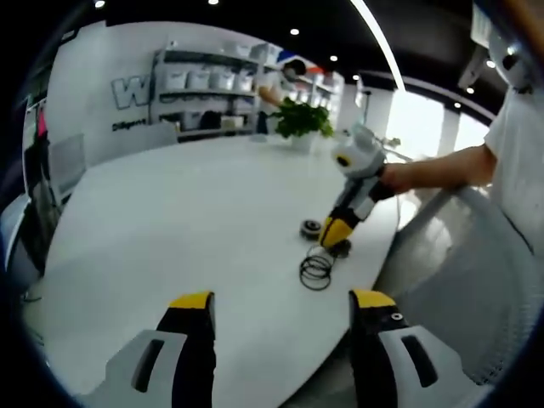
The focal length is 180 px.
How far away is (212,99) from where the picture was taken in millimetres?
2325

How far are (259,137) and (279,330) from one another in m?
1.150

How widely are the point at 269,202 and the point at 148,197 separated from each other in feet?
1.017

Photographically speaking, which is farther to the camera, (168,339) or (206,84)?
(206,84)

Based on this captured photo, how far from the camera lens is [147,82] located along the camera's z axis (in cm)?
145.2

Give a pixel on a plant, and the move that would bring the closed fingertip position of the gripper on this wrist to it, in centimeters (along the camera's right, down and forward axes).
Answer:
(299, 119), offset (11.0, -51.7, 73.4)

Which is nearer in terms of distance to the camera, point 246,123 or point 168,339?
point 168,339

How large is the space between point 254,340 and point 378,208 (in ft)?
1.471

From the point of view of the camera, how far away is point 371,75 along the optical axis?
340.5cm

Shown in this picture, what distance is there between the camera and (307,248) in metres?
0.288

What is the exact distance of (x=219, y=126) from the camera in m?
2.173

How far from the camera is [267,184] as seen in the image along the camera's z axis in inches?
19.89

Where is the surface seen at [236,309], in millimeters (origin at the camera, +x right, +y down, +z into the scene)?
(-47, 116, 180)

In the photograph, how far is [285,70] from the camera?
4.541ft

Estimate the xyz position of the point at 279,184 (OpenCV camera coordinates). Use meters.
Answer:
(0.005, -0.066, 0.509)

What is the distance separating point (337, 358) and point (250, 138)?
1.225 metres

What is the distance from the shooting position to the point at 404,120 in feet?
11.766

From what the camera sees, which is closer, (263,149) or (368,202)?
(368,202)
